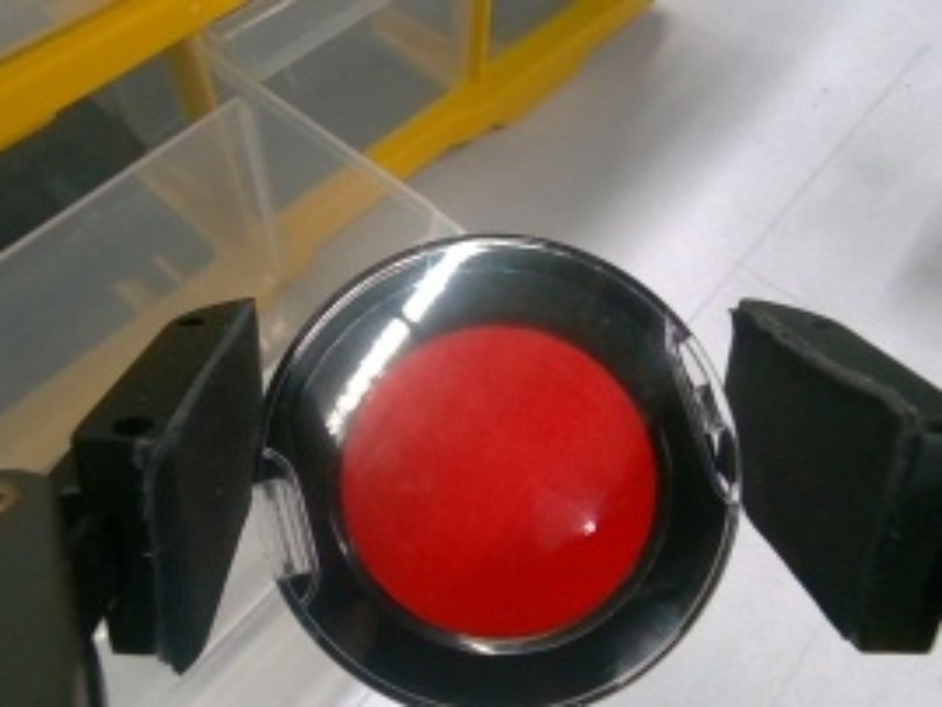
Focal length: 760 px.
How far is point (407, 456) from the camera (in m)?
0.088
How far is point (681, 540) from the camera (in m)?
0.087
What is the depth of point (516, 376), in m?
0.090
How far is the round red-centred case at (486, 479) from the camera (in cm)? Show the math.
Physical span: about 5.4 cm
Opposite edges: (264, 479), (737, 479)
Span in pixels = 737 - 264 = 473 px
Distance = focal length * physical span / span in pixels = 760 * 5.4 / 473 = 8.7 cm
